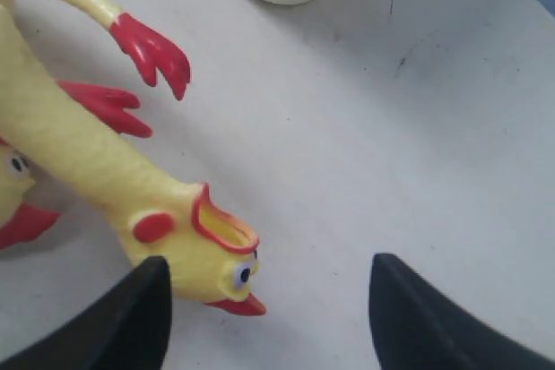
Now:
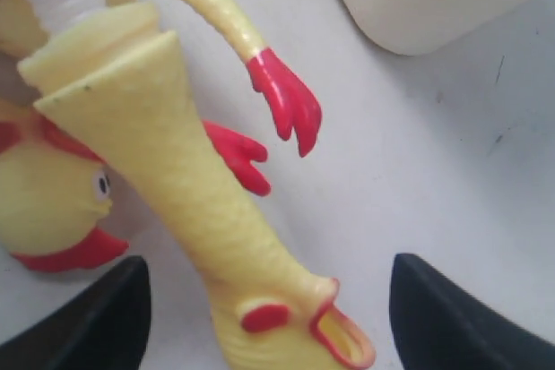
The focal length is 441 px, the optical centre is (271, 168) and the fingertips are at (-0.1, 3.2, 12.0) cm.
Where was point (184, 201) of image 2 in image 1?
[45, 140]
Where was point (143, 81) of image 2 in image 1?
out of view
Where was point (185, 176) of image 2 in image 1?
[39, 120]
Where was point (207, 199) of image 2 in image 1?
[68, 136]
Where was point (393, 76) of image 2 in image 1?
[286, 26]
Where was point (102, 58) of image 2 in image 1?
out of view
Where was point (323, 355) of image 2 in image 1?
[214, 248]
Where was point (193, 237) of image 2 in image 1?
[65, 170]
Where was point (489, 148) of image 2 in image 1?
[393, 72]
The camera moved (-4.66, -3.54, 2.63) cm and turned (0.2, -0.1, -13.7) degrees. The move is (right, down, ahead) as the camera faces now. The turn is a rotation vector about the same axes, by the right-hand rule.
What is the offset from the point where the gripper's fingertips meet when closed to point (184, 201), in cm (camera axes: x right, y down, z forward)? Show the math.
Same point in image 1: (45, 140)
Lens distortion: small
Corrected for the turn = (45, 140) rotated by (-0.2, 0.1, 13.7) degrees = (59, 89)
Disparity in x = 59 - 184 = -125 px
Pixels from centre = 59 - 271 = -212 px
Depth = (focal length · move right - pixels from centre · move ahead) / disparity = (441 · (-4.66) - (-212) · 2.63) / (-125) = (-2055.06 - (-557.56)) / (-125) = -1497.5 / (-125) = 12.0 cm
Right of the camera = (x - centre x) · depth / focal length = (184 - 271) · 12.0 / 441 = -2.4 cm
Down from the camera = (y - centre y) · depth / focal length = (201 - 168) · 12.0 / 441 = 0.9 cm
Offset = (right, down, depth) - fingertips = (-2.4, 0.9, 12.0) - (-0.1, 3.2, 12.0) = (-2.3, -2.3, 0.0) cm
Between the fingers? no
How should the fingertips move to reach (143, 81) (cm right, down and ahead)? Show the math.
Same point in image 1: out of view, so can't triangulate
Estimated depth ≈ 10.7 cm
Right of the camera = (x - centre x) · depth / focal length = (143 - 271) · 10.7 / 441 = -3.1 cm
Down from the camera = (y - centre y) · depth / focal length = (81 - 168) · 10.7 / 441 = -2.1 cm
Offset = (right, down, depth) - fingertips = (-3.1, -2.1, 10.7) - (-0.1, 3.2, 12.0) = (-3.0, -5.3, -1.3) cm
Between the fingers? no
